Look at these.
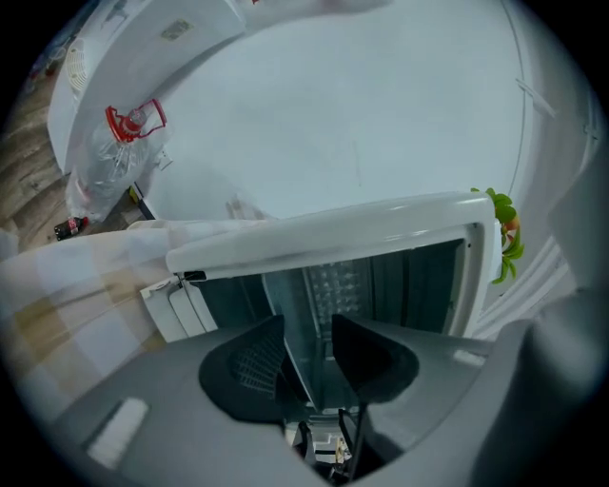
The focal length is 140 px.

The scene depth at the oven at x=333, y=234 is 7 cm.
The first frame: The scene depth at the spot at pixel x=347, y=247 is 7 cm.
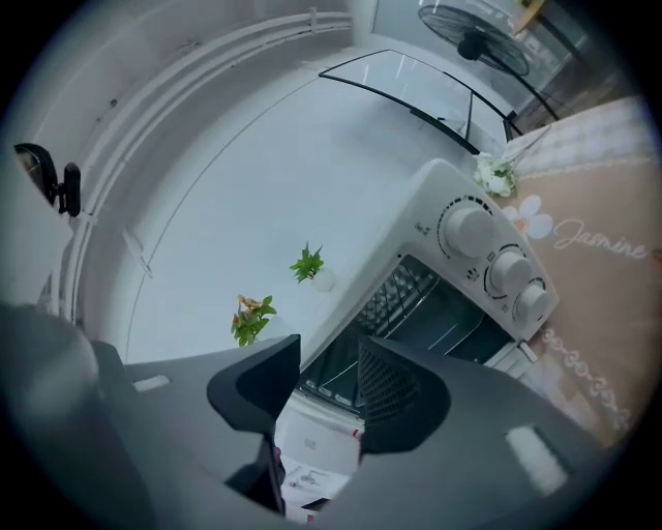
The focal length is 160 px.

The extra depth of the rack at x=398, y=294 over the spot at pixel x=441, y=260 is 28 cm.
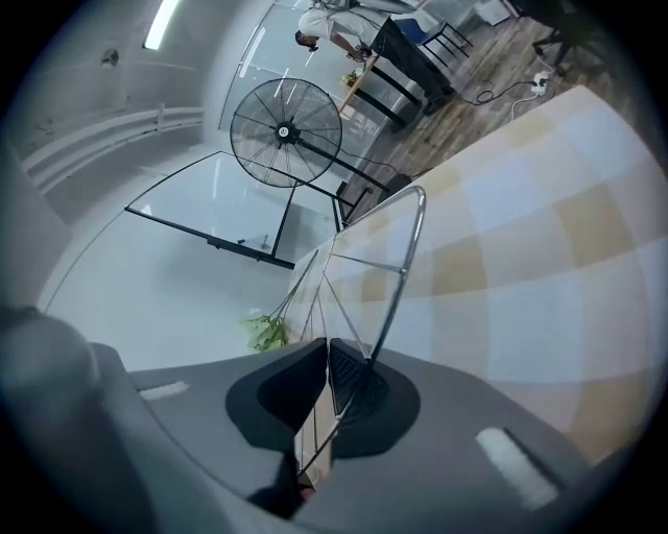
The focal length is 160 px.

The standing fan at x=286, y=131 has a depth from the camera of 87 cm.
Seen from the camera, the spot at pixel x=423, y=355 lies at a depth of 8 cm.
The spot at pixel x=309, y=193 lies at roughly 205 cm from the camera.
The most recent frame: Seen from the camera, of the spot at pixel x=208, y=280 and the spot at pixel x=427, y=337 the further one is the spot at pixel x=208, y=280.
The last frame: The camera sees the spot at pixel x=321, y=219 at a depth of 184 cm.
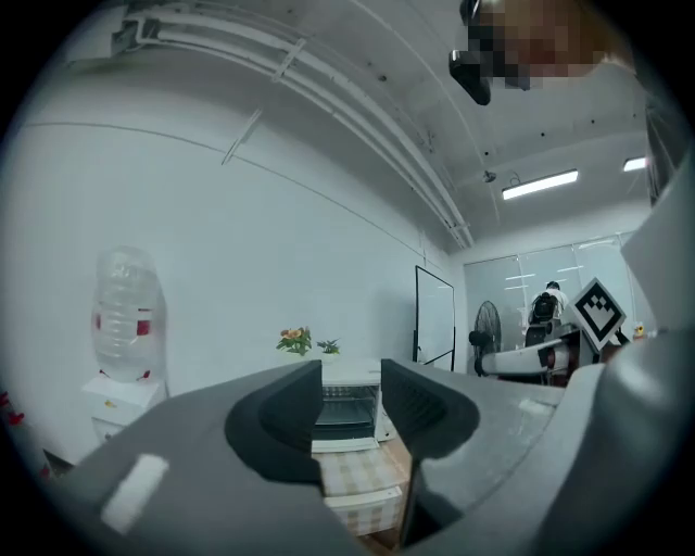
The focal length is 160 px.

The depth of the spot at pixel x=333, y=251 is 121 cm.
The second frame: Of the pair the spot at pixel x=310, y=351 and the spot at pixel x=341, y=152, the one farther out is the spot at pixel x=341, y=152.
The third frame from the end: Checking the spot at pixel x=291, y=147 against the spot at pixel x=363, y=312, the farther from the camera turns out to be the spot at pixel x=291, y=147.
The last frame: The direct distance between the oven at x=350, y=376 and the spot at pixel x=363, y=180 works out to 181 cm.
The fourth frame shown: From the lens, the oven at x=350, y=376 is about 50 cm away.
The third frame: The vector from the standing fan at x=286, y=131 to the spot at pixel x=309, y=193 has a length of 119 cm.
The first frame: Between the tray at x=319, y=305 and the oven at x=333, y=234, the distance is 34 cm.
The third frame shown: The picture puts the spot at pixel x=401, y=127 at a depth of 148 cm.
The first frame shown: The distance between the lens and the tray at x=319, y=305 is 36 cm.
